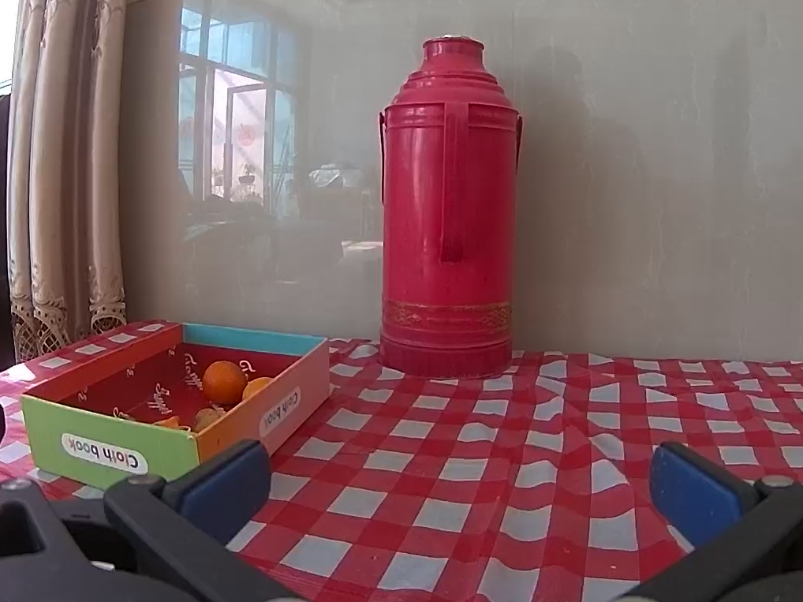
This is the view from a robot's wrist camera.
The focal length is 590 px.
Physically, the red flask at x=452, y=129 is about 14 inches in length.
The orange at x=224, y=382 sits 20 inches from the camera.
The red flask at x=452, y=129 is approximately 5 inches in width.
